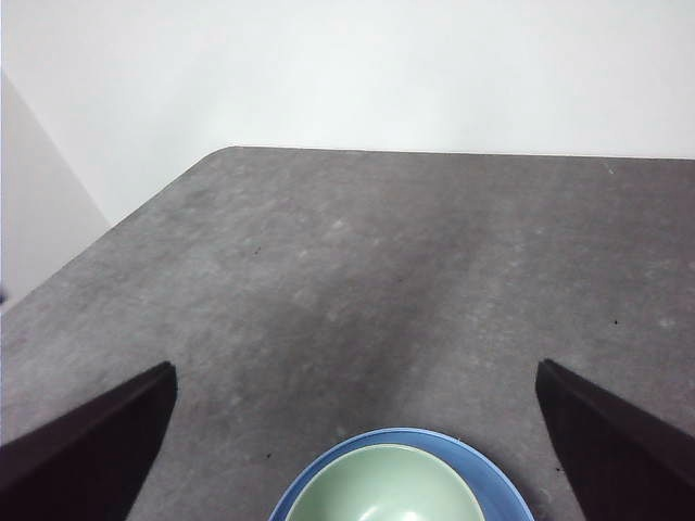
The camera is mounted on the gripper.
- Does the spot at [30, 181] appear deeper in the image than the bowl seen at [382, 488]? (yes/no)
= Yes.
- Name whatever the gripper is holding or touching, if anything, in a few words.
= Nothing
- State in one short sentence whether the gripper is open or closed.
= The gripper is open.
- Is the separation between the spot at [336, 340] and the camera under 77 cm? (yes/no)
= Yes.
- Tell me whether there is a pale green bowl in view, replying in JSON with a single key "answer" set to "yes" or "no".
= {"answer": "yes"}
